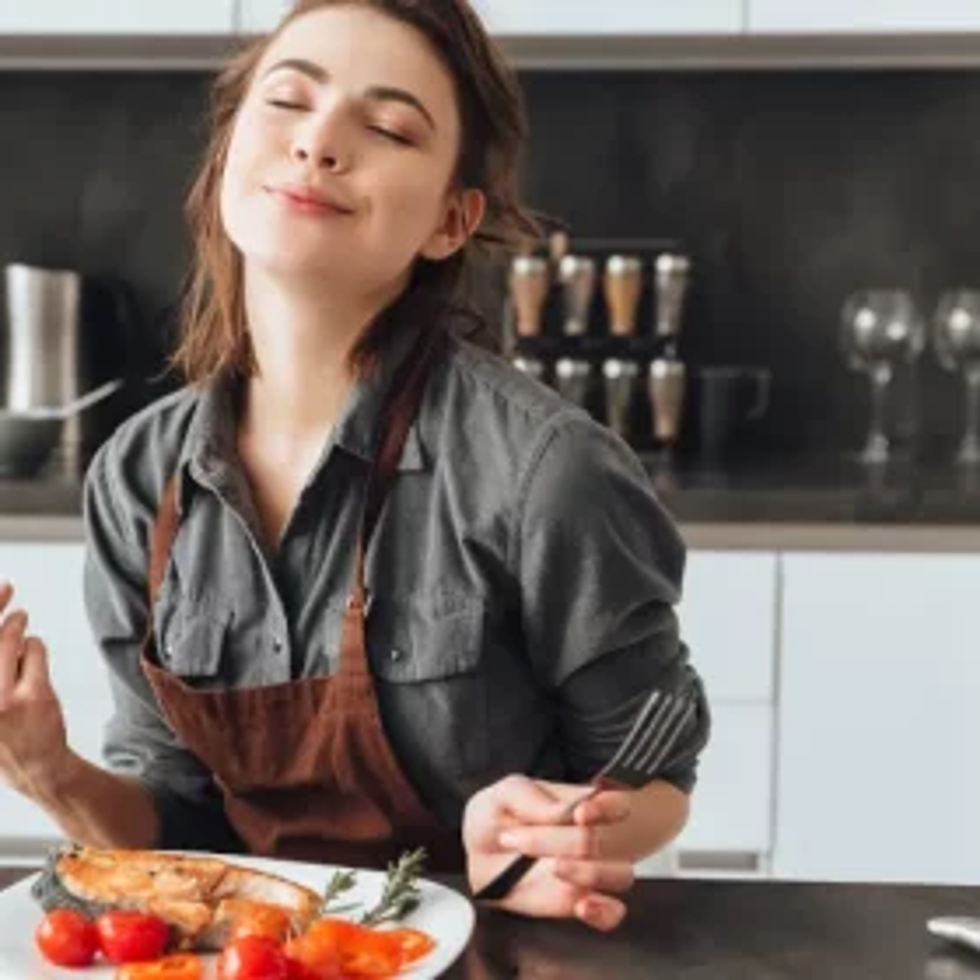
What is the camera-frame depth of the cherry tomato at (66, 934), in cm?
107.2
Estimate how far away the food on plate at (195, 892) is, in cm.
111.2
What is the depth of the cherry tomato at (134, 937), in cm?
106.8
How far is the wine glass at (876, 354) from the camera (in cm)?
285.0
